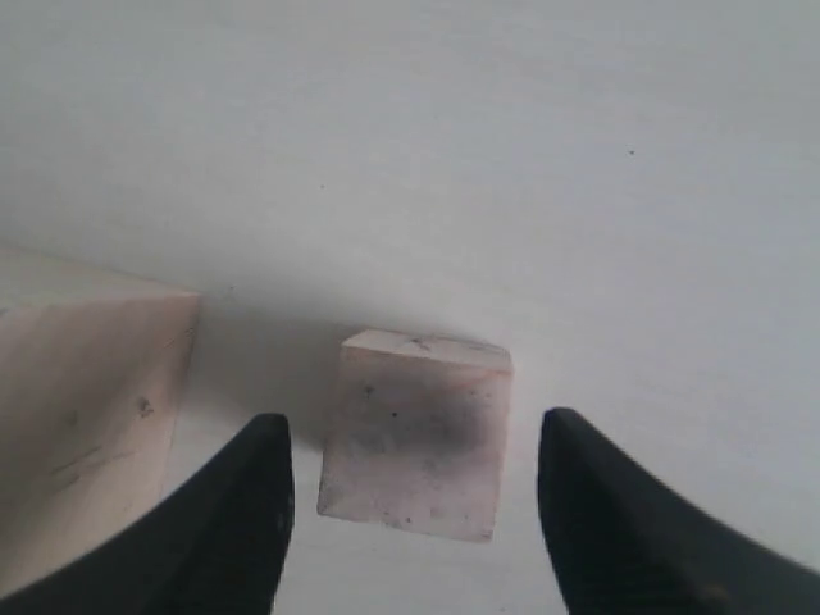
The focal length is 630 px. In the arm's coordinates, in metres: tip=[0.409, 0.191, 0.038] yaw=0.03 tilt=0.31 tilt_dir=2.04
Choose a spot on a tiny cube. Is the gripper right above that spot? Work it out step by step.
Tiny cube: at (413, 442)
Where the gripper would land: (426, 426)
Gap right in the picture ≈ -0.003 m
Gap up in the picture ≈ -0.004 m
Picture right, in the arm's axes = (cos(yaw), sin(yaw)) = (cos(0.03), sin(0.03)) = (1.000, 0.030)
Picture up, in the arm's axes = (-sin(yaw), cos(yaw)) = (-0.030, 1.000)
Move = gap right × picture right + gap up × picture up = -0.003 × (1.000, 0.030) + (-0.004) × (-0.030, 1.000) = (-0.003, -0.004) m
Target = tip + move = (0.409, 0.191) + (-0.003, -0.004) = (0.406, 0.187) m
Distance to move = √((-0.003)² + (-0.004)²) = 0.005 m
Lined up (within 0.02 m)? 0.005 < 0.02, so yes
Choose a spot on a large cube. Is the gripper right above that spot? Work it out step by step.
Large cube: at (77, 410)
Where the gripper would land: (426, 426)
Gap right in the picture ≈ -0.080 m
Gap up in the picture ≈ 0.001 m
Picture right, in the arm's axes = (cos(yaw), sin(yaw)) = (cos(0.03), sin(0.03)) = (1.000, 0.030)
Picture up, in the arm's axes = (-sin(yaw), cos(yaw)) = (-0.030, 1.000)
Move = gap right × picture right + gap up × picture up = -0.080 × (1.000, 0.030) + 0.001 × (-0.030, 1.000) = (-0.080, -0.001) m
Target = tip + move = (0.409, 0.191) + (-0.080, -0.001) = (0.329, 0.190) m
Distance to move = √((-0.080)² + (-0.001)²) = 0.080 m
Lined up (within 0.02 m)? 0.080 ≥ 0.02, so no
